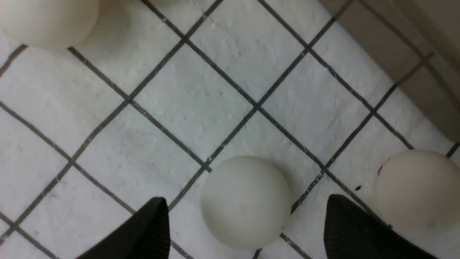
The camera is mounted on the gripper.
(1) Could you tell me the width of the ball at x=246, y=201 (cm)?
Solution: About 4.3 centimetres.
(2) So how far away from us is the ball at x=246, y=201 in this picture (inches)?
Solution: About 6.0 inches.
